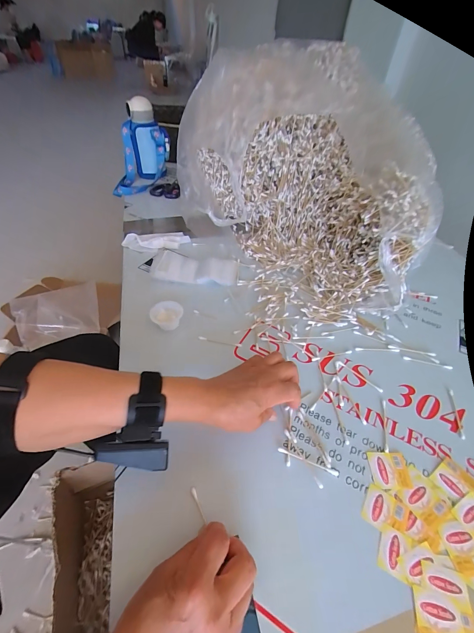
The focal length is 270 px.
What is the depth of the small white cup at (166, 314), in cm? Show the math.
Endpoints: (149, 315), (182, 315)
True size ≈ 5.8 cm
Size in the image = 182 - 149 = 33 px
Depth = focal length × true size / size in the image = 270 × 5.8 / 33 = 47.5 cm
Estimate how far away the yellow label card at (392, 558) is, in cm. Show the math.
Endpoints: (397, 530), (392, 576)
True size ≈ 4.7 cm
Size in the image = √((397 - 392)² + (576 - 530)²) = 46 px
Depth = focal length × true size / size in the image = 270 × 4.7 / 46 = 27.6 cm
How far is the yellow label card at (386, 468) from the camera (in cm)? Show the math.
Endpoints: (370, 470), (409, 470)
True size ≈ 4.7 cm
Size in the image = 409 - 370 = 39 px
Depth = focal length × true size / size in the image = 270 × 4.7 / 39 = 32.5 cm
